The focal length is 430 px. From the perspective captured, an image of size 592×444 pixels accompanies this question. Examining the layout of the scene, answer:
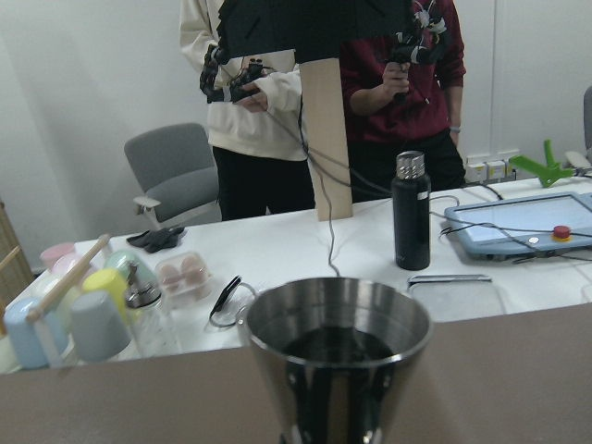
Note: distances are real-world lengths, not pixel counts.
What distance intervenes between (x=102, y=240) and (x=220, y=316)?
0.35 m

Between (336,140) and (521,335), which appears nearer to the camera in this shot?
(521,335)

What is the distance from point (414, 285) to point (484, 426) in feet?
1.44

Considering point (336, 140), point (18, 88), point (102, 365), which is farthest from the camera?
point (18, 88)

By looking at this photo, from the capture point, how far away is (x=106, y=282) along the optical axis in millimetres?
766

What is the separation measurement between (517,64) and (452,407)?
2257mm

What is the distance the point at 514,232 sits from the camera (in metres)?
0.91

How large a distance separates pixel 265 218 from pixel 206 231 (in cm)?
19.1

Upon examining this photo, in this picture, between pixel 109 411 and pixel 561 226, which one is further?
pixel 561 226

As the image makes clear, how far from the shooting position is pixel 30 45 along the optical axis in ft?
6.82

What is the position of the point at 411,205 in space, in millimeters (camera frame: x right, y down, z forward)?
(224, -37, 842)

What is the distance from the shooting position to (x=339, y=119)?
3.441ft

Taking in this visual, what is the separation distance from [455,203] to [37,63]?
2085mm

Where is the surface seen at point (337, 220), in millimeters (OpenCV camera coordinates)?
(114, -11, 1202)

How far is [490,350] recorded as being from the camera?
50.9 cm

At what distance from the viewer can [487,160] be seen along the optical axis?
7.825 ft

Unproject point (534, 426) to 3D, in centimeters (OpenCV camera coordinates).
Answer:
(22.6, 19.3, 40.7)

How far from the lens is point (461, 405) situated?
1.467 feet

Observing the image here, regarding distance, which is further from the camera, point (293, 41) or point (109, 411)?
point (293, 41)

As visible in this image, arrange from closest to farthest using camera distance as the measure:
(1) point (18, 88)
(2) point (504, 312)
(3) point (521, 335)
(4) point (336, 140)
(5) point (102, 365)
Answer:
(3) point (521, 335) < (5) point (102, 365) < (2) point (504, 312) < (4) point (336, 140) < (1) point (18, 88)

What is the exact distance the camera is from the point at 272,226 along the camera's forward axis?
1279 mm

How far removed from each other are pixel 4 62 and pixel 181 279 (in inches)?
74.53

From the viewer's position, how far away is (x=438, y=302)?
78.2 centimetres
